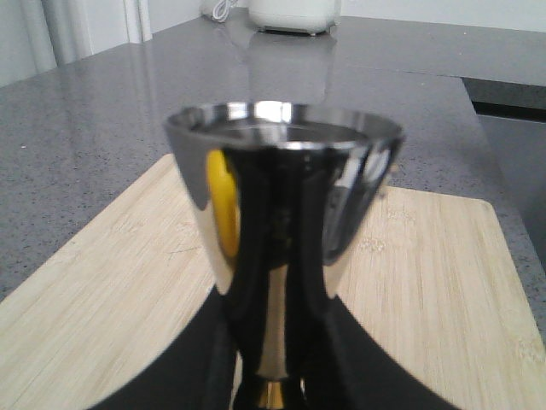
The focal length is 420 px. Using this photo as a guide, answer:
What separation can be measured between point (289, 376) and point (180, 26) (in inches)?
40.38

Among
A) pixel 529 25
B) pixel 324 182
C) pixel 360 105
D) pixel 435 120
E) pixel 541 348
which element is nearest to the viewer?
pixel 324 182

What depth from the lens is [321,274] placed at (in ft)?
0.249

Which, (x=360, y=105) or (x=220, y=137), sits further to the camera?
(x=360, y=105)

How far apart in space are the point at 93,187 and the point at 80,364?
198mm

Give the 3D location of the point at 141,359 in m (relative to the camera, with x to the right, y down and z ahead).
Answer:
(-0.062, 0.080, 0.199)

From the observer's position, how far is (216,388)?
0.231 ft

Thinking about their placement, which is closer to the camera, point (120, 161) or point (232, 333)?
point (232, 333)

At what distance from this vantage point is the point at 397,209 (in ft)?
1.042

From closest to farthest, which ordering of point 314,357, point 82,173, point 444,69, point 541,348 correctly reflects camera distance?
1. point 314,357
2. point 541,348
3. point 82,173
4. point 444,69

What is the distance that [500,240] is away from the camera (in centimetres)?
28.9

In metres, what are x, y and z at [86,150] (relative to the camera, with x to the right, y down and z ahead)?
(-0.187, -0.037, 0.424)

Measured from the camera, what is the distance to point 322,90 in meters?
0.630

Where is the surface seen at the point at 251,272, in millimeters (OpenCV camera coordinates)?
(-4, 15, 73)

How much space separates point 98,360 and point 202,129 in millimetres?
149

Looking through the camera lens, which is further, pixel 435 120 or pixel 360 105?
pixel 360 105

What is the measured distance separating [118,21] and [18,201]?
1.837 feet

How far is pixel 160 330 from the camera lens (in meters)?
0.214

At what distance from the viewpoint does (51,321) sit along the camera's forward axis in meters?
0.216

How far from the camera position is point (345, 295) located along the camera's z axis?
0.239 meters

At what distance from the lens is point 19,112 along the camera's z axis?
50.3 centimetres

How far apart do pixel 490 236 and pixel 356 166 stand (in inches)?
10.52

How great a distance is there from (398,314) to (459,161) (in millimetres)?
263
